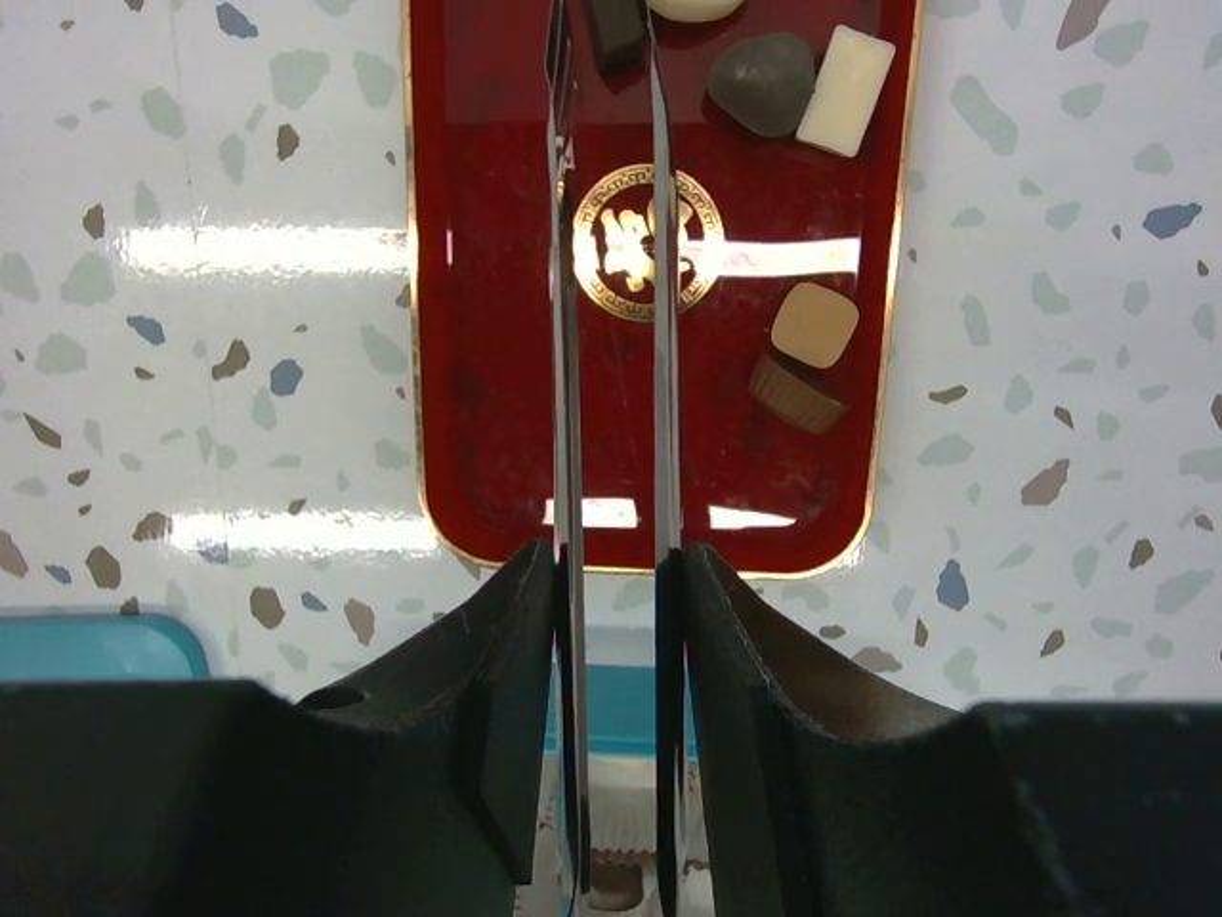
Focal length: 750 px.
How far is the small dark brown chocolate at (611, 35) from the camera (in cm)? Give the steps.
Real size ≈ 1.8 cm
Edge pixels: (591, 37), (644, 32)
Apparent size = √((644 - 591)² + (37 - 32)²) = 53 px
Depth = focal length × real size / apparent size = 750 × 1.8 / 53 = 25.5 cm
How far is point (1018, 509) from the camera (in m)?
0.292
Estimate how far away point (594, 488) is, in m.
0.295
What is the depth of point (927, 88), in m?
0.259
